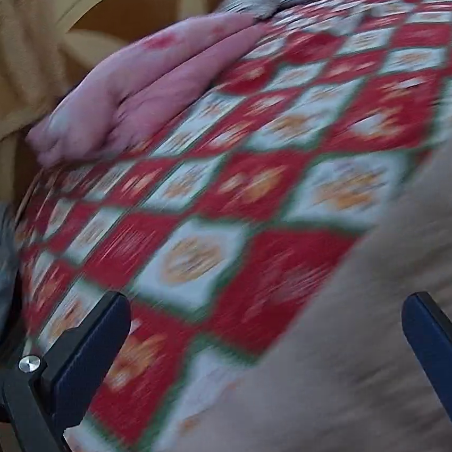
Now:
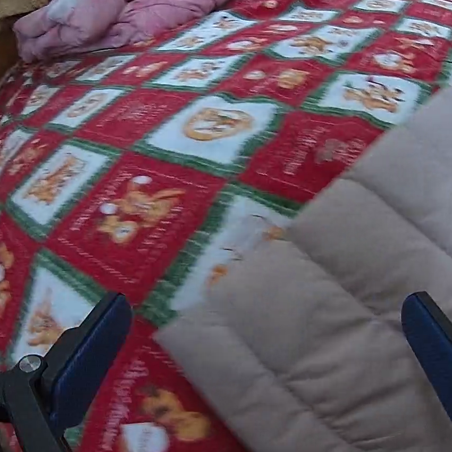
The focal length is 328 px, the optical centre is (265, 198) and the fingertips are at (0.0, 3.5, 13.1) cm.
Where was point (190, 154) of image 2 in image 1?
[167, 298]
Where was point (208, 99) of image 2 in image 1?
[185, 225]
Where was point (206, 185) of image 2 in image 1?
[180, 335]
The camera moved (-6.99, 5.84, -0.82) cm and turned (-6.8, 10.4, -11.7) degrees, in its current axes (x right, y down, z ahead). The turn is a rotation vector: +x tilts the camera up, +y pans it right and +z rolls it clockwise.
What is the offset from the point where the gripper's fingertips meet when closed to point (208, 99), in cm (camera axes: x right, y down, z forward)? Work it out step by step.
Same point in image 1: (185, 225)
Lens distortion: small
Without the rotation = (185, 225) rotated by (6.8, -10.4, 11.7) degrees = (118, 162)
Parallax in x = 118 - 208 = -90 px
Pixels from centre = 118 - 265 = -147 px
Depth = (focal length * move right - pixels from centre * move ahead) / parallax = (328 * (-6.99) - (-147) * (-0.82)) / (-90) = (-2292.72 - 120.54) / (-90) = -2413.26 / (-90) = 26.8 cm
Right of the camera ≈ -4.9 cm
Down from the camera ≈ -8.5 cm
From the fingertips = (right, down, depth) - fingertips = (-4.9, -8.5, 26.8) - (0.0, 3.5, 13.1) = (-4.9, -12.0, 13.7) cm
Between the fingers? no
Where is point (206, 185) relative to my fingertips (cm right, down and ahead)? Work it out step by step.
Same point in image 1: (180, 335)
Lens distortion: too large to triangulate
Depth ≈ 19.9 cm
Right of the camera = (x - centre x) * depth / focal length = (206 - 265) * 19.9 / 328 = -3.6 cm
Down from the camera = (y - centre y) * depth / focal length = (185 - 198) * 19.9 / 328 = -0.8 cm
From the fingertips = (right, down, depth) - fingertips = (-3.6, -0.8, 19.9) - (0.0, 3.5, 13.1) = (-3.6, -4.3, 6.8) cm
Between the fingers? no
